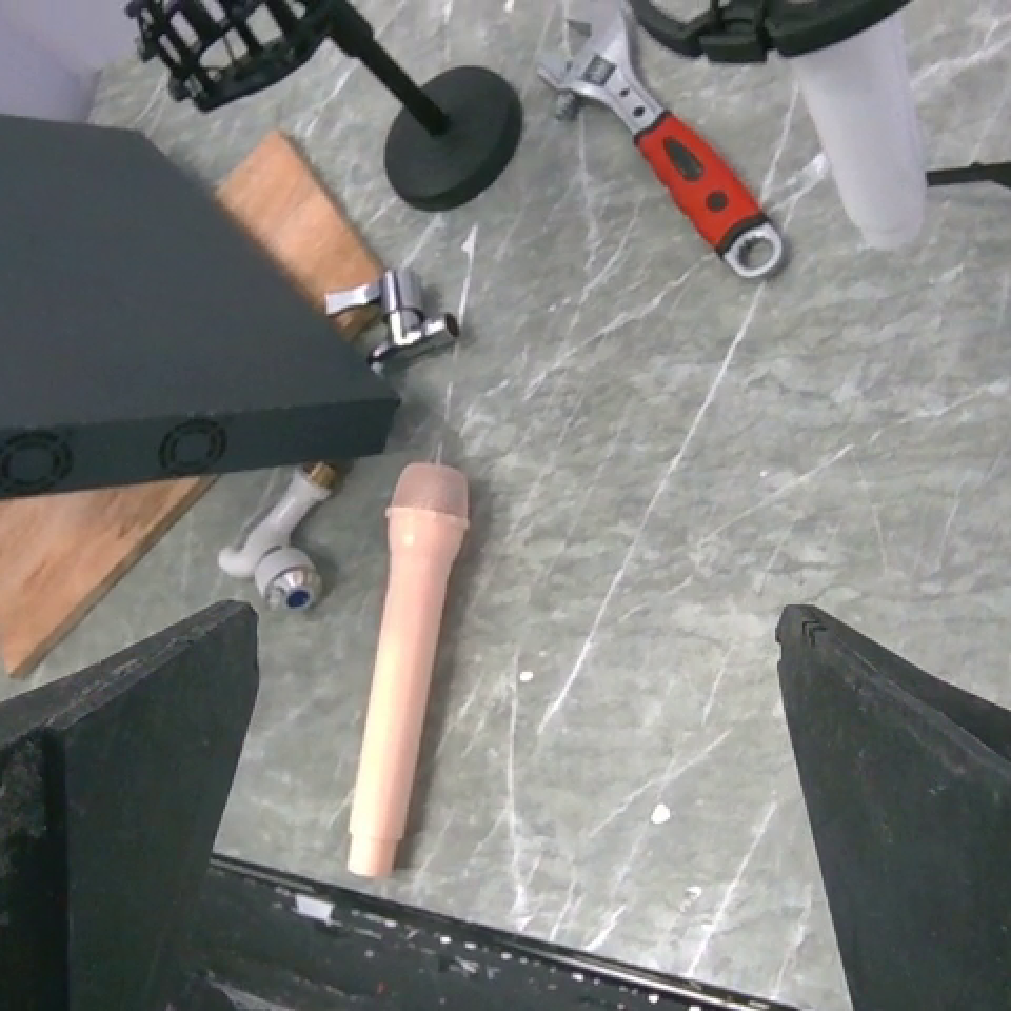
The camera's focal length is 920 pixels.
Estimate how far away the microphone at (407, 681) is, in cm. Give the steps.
Actual size ≈ 23.2 cm
Endpoints: (384, 874), (433, 464)
Size in the image = √((433 - 384)² + (874 - 464)²) = 413 px
Depth = focal length · actual size / size in the image = 920 · 23.2 / 413 = 51.7 cm
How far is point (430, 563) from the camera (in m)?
0.526
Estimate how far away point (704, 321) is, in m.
0.520
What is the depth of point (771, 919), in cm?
42.2
